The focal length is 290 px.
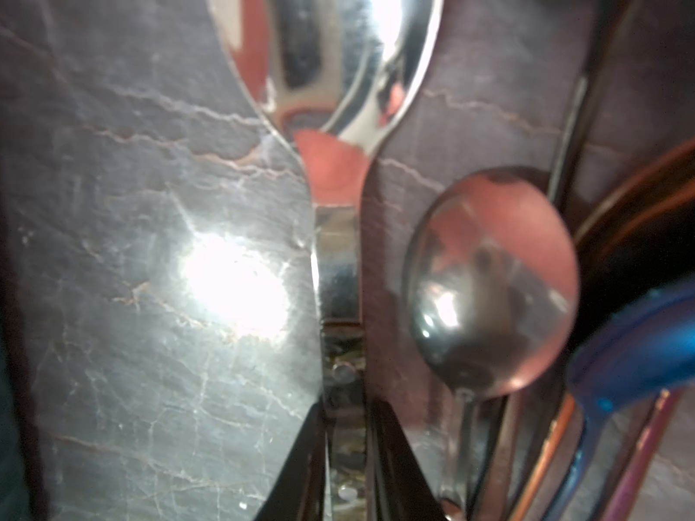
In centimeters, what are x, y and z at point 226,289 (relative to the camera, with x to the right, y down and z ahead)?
(-3.5, 0.8, 8.5)

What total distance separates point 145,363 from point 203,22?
9.3cm

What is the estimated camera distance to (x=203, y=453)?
108 mm

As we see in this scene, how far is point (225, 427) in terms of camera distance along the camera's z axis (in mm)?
103

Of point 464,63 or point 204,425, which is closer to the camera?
point 464,63

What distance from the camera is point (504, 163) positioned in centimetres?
7.0

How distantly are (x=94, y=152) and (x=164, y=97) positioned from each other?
2.4 cm

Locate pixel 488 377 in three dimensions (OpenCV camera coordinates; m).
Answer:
(0.033, 0.025, 0.069)

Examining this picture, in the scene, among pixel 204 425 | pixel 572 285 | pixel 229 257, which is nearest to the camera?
pixel 572 285

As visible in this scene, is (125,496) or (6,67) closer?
(6,67)

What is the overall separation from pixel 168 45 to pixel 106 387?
10.1 centimetres

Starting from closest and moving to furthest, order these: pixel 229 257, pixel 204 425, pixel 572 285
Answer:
pixel 572 285 → pixel 229 257 → pixel 204 425

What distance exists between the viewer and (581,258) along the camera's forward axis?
6.3 centimetres

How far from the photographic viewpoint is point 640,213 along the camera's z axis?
5.6 cm

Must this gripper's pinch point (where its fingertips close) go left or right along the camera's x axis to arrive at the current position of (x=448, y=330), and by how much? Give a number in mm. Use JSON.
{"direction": "right", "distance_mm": 23}

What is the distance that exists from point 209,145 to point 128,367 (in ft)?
0.244

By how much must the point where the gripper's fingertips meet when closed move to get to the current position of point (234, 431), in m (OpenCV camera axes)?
(-0.040, 0.006, 0.007)

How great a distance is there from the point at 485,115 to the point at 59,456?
18.0 cm

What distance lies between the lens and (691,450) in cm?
9.5

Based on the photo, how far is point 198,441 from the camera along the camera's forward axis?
0.106 metres

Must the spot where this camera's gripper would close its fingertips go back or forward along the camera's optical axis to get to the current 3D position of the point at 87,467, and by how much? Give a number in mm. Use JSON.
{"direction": "forward", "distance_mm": 18}

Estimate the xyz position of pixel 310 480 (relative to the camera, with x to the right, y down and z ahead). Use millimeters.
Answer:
(-9, 49, 70)

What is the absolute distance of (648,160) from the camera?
0.223 ft

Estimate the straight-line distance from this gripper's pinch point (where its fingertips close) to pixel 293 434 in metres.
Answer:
0.021

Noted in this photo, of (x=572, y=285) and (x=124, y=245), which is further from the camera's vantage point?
(x=124, y=245)

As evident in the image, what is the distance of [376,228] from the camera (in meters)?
0.077

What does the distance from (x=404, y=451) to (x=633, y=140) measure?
8.8cm
